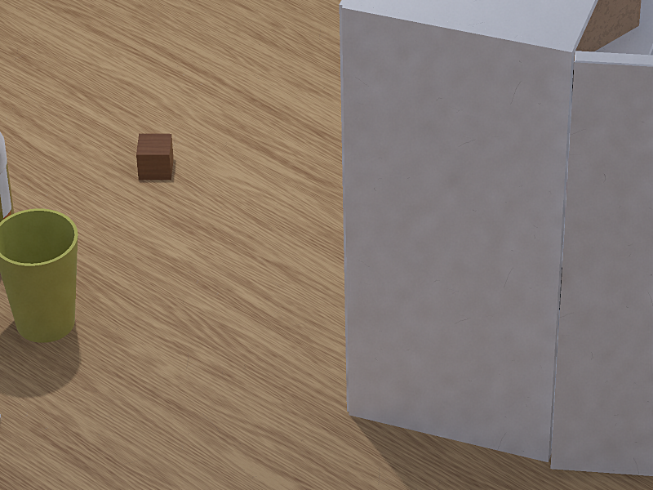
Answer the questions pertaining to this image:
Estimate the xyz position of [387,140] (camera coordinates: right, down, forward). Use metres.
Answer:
(0.049, -0.085, 2.057)

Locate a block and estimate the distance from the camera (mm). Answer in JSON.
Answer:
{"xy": [154, 157], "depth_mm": 2516}

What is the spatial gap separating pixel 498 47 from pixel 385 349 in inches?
14.33

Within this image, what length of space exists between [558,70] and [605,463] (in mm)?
424

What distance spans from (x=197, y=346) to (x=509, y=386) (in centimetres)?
32.4

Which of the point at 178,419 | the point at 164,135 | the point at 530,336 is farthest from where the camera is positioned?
the point at 164,135

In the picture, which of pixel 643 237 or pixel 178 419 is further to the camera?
pixel 178 419

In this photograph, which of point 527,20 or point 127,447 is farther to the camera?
point 127,447

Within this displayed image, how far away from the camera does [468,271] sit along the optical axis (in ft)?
6.959

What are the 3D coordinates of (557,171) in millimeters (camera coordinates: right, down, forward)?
(184, -58, 2017)

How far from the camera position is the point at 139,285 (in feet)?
7.941

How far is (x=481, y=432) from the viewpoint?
2242mm

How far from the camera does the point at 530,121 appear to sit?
1.993 meters

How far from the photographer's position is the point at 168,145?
99.37 inches

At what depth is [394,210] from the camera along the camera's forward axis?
6.904ft

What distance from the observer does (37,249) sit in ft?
7.759

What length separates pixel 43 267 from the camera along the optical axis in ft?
7.505

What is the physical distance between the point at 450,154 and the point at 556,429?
294 mm
